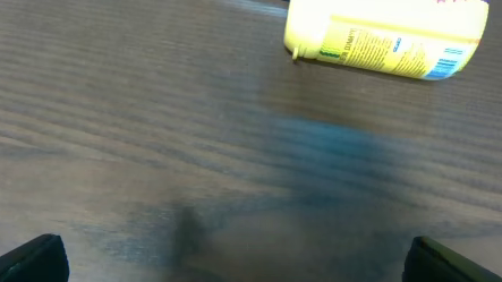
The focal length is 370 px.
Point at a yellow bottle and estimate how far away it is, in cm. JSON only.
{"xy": [386, 16], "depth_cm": 17.4}
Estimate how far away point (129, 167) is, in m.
0.19
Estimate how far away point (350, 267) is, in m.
0.17
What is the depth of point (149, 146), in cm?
19.5
